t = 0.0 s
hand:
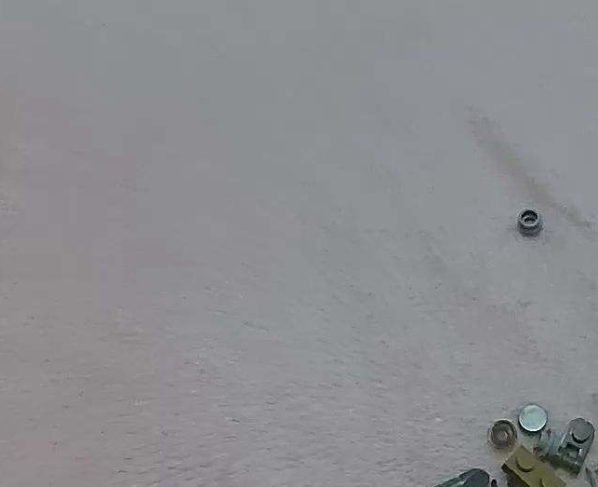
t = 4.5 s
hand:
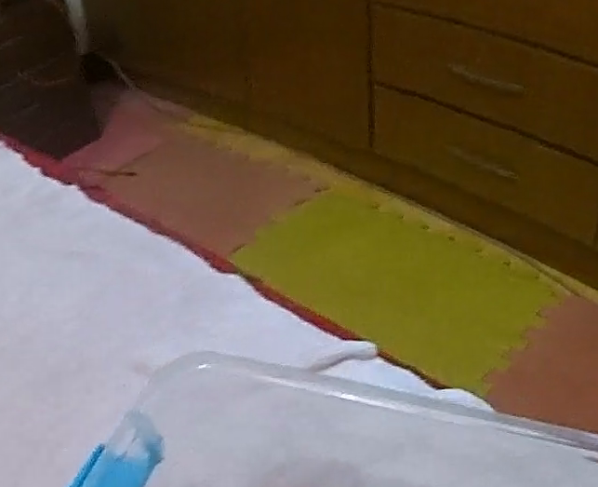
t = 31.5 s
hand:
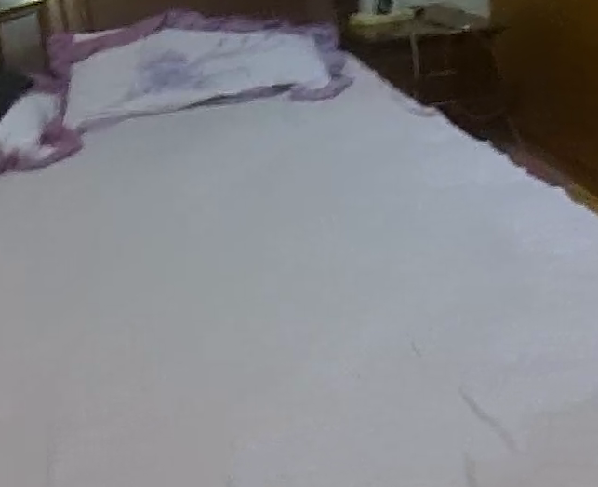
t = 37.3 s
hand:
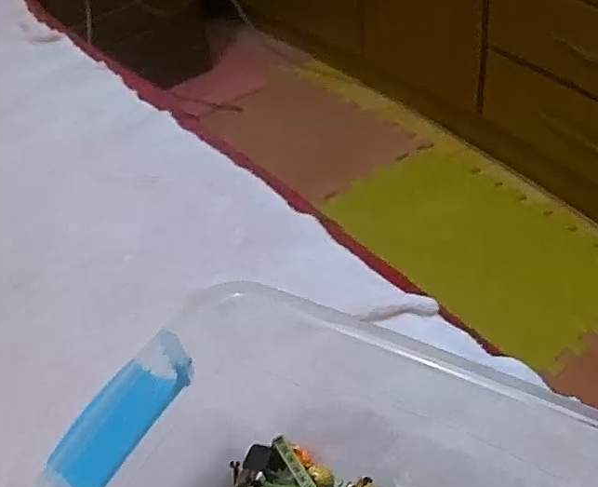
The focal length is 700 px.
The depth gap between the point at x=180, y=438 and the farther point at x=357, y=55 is 126.9 centimeters.
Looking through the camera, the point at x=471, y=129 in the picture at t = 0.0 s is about 21.8 centimeters away.
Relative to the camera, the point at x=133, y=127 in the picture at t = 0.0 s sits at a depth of 23.5 centimeters.
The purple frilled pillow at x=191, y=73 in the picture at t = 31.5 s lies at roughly 170.3 centimeters from the camera.
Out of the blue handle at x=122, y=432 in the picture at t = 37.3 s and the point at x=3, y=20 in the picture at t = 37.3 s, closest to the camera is the blue handle at x=122, y=432 in the picture at t = 37.3 s.
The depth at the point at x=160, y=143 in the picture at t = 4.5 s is 173.7 centimeters.
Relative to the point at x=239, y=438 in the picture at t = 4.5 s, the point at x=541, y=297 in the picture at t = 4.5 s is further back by 73.6 centimeters.
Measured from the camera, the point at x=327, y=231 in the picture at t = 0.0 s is 19.6 centimeters away.
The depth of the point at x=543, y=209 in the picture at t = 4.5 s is 116.9 centimeters.
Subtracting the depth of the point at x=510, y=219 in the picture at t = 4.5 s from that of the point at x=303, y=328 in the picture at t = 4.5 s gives -68.9 centimeters.
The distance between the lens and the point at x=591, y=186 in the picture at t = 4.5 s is 107.4 centimeters.
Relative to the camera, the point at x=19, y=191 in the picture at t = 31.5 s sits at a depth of 132.8 centimeters.
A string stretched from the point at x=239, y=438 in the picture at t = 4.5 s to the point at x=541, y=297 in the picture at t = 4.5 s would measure 87.3 centimeters.
